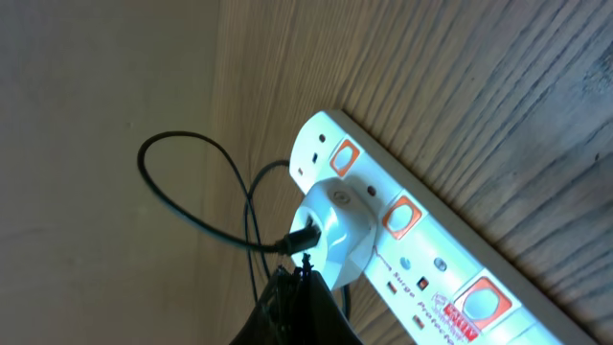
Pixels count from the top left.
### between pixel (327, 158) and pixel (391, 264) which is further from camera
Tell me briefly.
Pixel (327, 158) lies farther out.

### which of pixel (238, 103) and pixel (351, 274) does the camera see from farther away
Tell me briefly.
I think pixel (238, 103).

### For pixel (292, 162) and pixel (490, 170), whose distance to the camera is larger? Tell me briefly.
Pixel (292, 162) is the more distant one.

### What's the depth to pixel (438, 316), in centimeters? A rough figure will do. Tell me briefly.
Around 16 cm.

